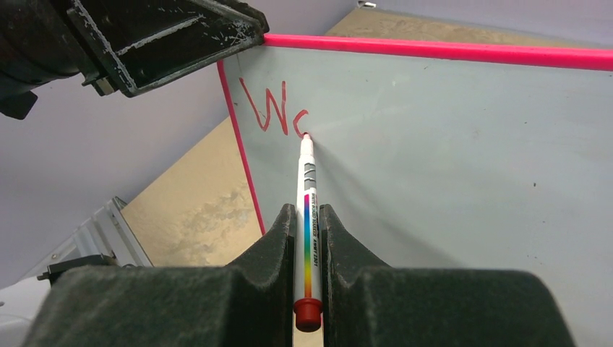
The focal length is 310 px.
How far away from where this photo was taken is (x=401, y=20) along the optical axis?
68.2 centimetres

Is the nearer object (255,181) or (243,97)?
(243,97)

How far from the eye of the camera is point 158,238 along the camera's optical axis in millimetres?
524

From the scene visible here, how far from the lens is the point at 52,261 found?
0.57 m

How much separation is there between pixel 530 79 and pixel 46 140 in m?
0.64

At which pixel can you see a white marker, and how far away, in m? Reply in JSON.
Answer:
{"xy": [306, 174], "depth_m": 0.174}

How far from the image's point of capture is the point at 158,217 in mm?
554

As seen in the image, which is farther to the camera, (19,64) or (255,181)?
(255,181)

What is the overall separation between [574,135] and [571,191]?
26mm

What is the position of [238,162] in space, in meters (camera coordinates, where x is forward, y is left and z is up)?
(0.571, 0.134, 0.028)

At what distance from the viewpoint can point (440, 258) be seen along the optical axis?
0.20 meters

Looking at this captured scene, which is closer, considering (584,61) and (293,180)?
(584,61)

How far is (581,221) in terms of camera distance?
0.450 ft

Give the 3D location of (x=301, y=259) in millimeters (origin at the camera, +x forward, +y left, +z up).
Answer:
(114, 4, -30)

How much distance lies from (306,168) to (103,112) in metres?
0.51

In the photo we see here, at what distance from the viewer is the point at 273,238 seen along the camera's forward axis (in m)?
0.10

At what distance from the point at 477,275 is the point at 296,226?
0.306 feet

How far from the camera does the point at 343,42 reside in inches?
6.49
